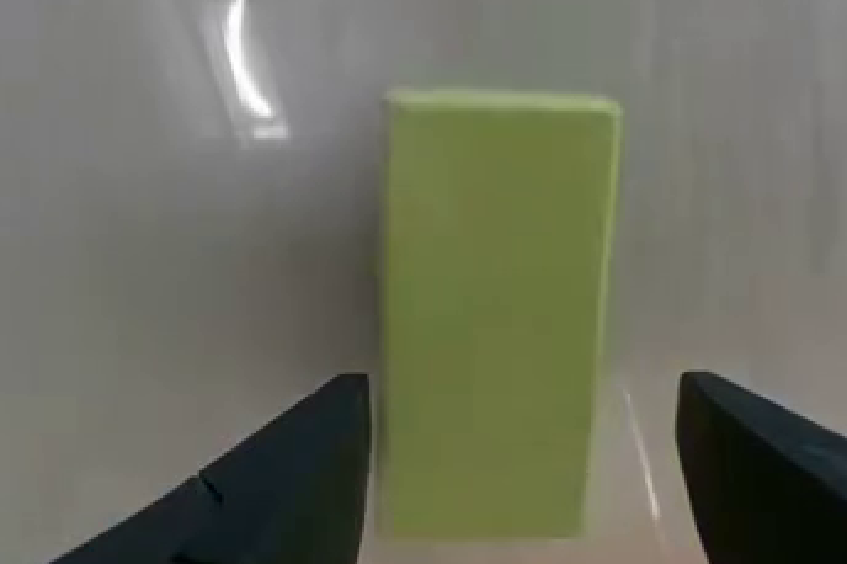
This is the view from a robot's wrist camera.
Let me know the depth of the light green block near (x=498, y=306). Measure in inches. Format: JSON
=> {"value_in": 4.3}
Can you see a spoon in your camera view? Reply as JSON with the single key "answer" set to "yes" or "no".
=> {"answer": "no"}
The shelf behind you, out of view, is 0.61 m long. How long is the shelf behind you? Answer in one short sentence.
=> The shelf behind me is 0.61 m long.
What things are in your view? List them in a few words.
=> Green block, two dark gripper fingers, grey surface
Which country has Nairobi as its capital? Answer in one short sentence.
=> Nairobi is the capital of Kenya.
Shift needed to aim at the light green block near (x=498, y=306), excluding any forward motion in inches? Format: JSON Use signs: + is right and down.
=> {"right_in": -0.3, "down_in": -0.6}
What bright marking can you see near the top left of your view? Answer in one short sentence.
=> There is a bright, curved white streak that looks like reflected light.
